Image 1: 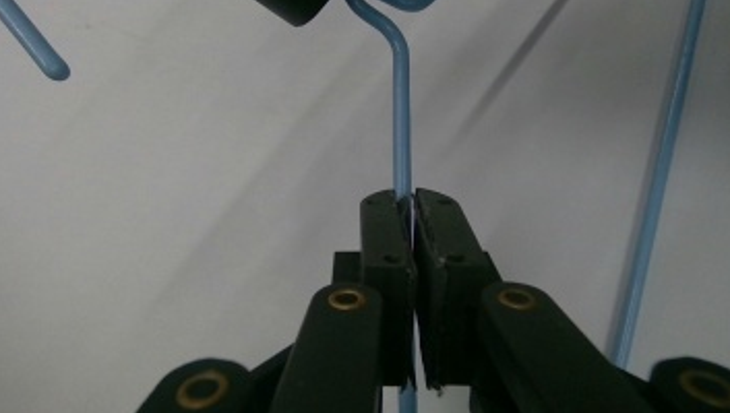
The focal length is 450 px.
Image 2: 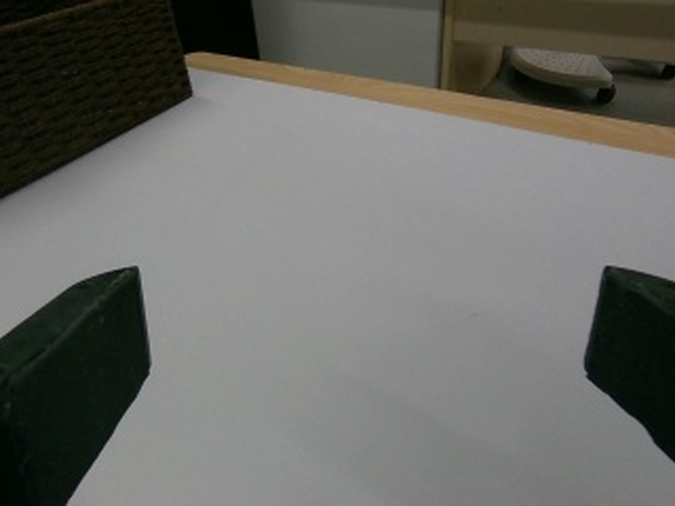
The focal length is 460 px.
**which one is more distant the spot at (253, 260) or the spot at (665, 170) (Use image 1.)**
spot at (253, 260)

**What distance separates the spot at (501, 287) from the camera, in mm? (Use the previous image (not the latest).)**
74

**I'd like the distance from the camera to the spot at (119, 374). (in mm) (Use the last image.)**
80

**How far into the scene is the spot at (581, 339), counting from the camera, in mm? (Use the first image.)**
62

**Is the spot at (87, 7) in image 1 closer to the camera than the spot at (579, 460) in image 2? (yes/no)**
no

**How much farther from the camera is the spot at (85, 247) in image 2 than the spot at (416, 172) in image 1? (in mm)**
165

